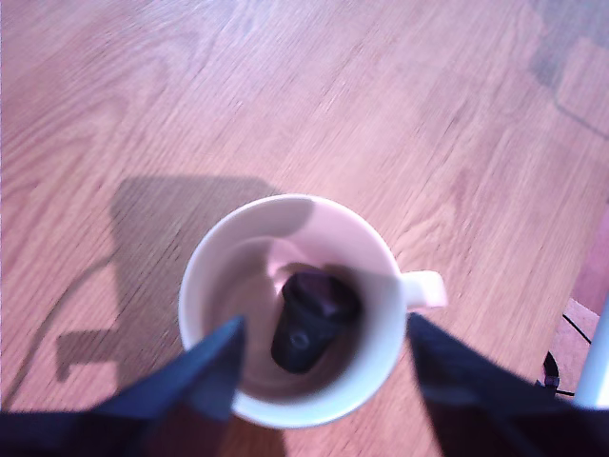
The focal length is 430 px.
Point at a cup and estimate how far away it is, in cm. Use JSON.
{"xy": [278, 237], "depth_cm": 19.2}
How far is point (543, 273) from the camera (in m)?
0.261
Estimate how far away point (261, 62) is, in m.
0.281
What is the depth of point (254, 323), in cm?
22.1
